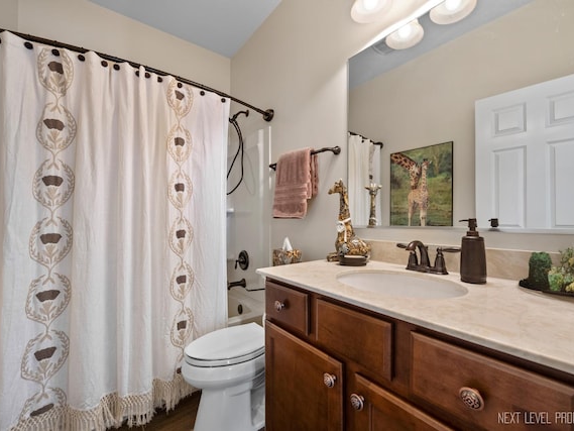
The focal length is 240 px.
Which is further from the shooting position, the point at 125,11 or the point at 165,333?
the point at 125,11

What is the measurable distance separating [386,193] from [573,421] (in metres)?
0.93

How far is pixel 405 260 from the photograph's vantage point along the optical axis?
1.08 metres

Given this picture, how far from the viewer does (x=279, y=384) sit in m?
0.91

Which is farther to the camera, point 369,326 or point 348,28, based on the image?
point 348,28

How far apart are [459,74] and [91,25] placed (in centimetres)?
236

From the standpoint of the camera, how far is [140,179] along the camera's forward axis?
140cm

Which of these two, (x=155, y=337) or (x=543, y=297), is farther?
(x=155, y=337)

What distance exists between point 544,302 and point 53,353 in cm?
196

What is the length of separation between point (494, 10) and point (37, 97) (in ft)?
6.61

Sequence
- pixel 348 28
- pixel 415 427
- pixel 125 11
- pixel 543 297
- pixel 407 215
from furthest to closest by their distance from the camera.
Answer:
pixel 125 11
pixel 348 28
pixel 407 215
pixel 543 297
pixel 415 427

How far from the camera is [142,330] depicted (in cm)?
135

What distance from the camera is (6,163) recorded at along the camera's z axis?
44.7 inches

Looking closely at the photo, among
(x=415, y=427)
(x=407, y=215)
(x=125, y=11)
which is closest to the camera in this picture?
(x=415, y=427)

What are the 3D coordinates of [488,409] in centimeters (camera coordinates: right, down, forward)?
(36, 35, 42)

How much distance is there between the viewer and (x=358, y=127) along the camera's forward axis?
50.4 inches

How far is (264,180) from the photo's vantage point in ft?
6.38

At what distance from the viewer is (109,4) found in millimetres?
1759

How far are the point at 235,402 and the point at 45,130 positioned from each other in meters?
1.61

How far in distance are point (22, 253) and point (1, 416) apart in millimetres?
713

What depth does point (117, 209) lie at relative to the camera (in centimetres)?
136

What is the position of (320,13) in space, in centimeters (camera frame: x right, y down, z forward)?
(21, -123, 147)

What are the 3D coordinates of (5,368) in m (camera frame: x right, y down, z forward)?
(-1.26, 0.69, 1.12)
